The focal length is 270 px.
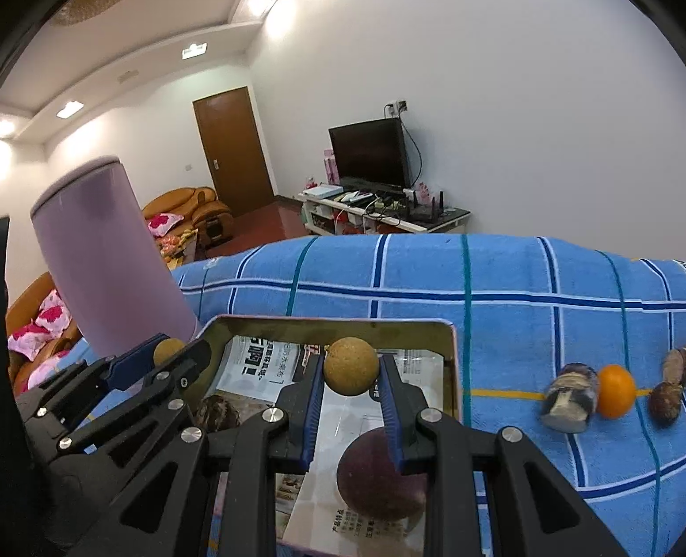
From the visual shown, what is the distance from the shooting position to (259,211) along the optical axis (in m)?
4.069

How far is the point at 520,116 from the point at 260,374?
133.9cm

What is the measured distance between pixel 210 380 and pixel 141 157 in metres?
4.411

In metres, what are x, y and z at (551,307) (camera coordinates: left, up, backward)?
(-0.169, -0.021, -0.172)

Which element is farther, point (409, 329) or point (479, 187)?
point (479, 187)

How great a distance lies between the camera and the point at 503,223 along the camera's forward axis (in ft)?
3.959

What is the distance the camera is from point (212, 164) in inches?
141.31

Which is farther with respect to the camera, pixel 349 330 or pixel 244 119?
pixel 244 119

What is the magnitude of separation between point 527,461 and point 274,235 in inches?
121.67

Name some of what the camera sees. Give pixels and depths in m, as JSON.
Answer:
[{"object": "blue checked cloth", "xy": [521, 307], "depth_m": 0.184}, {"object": "purple round fruit", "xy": [381, 485], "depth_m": 0.090}]

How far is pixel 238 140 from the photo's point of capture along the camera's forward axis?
3.630 m

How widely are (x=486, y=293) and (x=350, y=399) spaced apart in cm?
13.6

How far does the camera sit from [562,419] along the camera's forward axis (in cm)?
10.3

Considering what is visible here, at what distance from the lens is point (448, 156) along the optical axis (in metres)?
1.324

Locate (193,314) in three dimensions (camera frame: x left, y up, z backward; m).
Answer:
(0.180, -0.041, -0.291)

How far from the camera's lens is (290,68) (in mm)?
2256

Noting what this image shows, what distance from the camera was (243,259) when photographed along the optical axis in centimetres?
30.5

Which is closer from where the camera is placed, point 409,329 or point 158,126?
point 409,329
